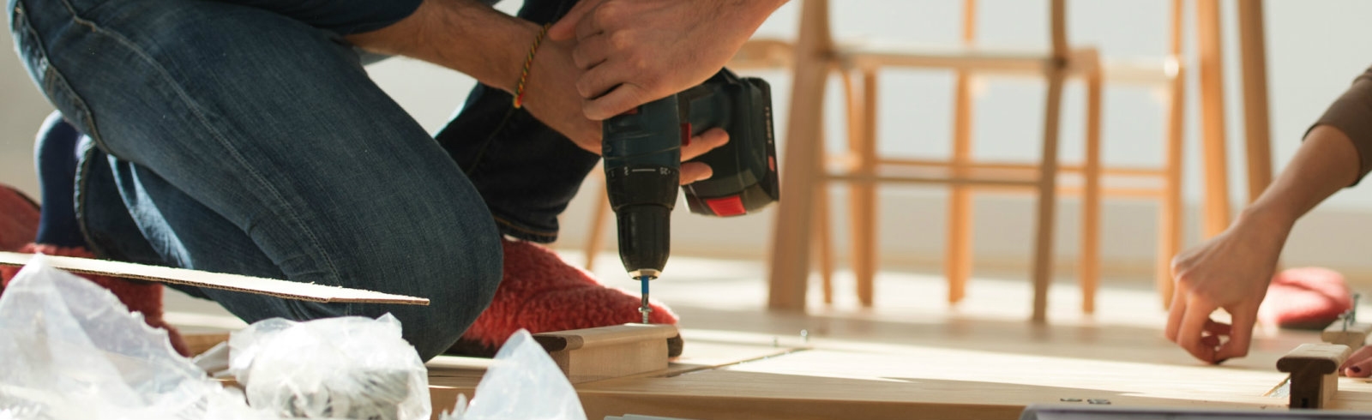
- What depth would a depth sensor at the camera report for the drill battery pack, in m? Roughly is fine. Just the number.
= 1.8
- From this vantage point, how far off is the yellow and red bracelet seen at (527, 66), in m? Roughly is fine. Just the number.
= 1.7
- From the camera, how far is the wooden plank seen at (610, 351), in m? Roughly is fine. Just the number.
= 1.5
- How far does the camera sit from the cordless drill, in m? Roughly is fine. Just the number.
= 1.6
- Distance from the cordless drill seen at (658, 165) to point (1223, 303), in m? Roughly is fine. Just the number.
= 0.5
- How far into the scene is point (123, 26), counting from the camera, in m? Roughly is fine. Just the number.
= 1.6
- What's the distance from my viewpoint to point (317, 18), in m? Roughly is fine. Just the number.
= 1.7
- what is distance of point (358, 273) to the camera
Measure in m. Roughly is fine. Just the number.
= 1.5
